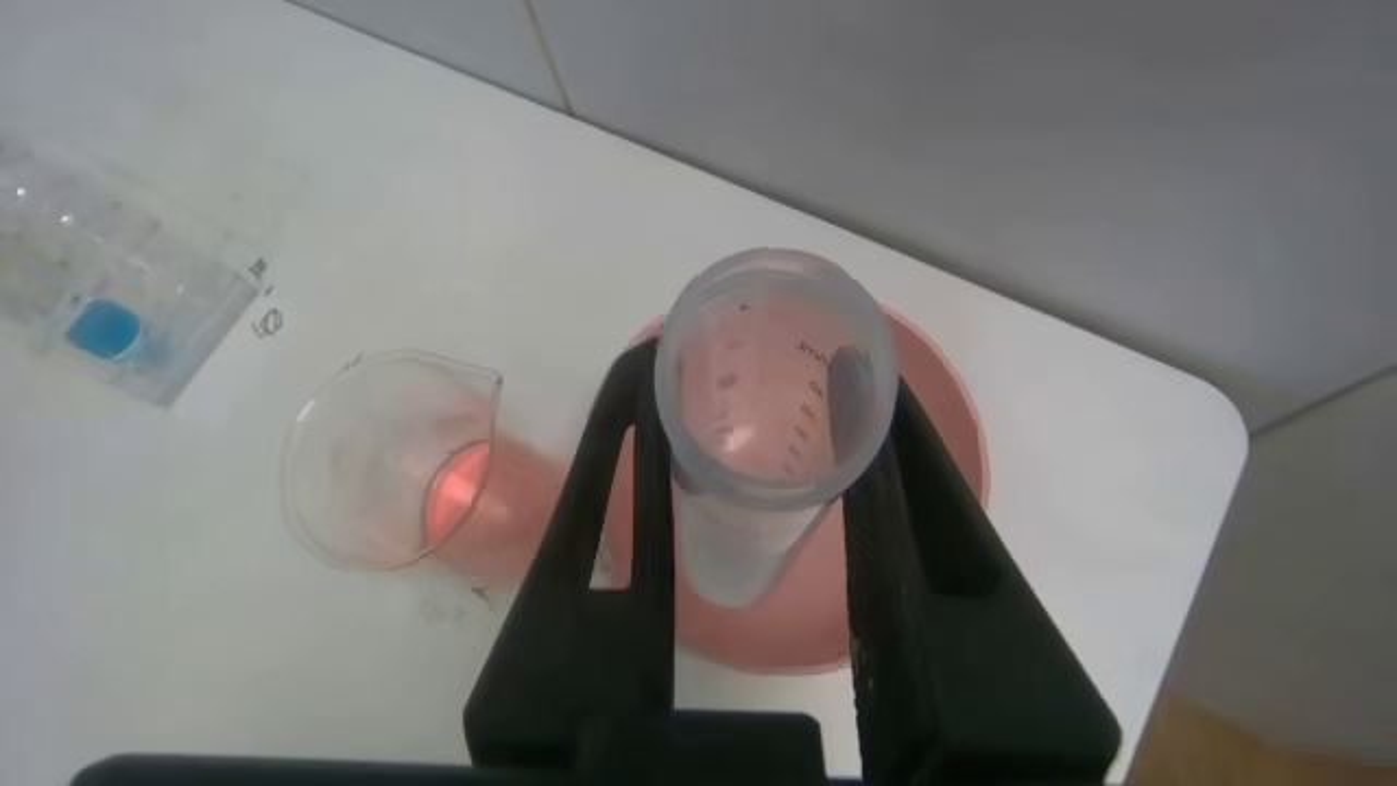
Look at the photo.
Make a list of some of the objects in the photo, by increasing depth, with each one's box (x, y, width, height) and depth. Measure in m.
1. pink bowl: [605, 308, 384, 364], 0.281 m
2. glass beaker: [282, 352, 279, 229], 0.357 m

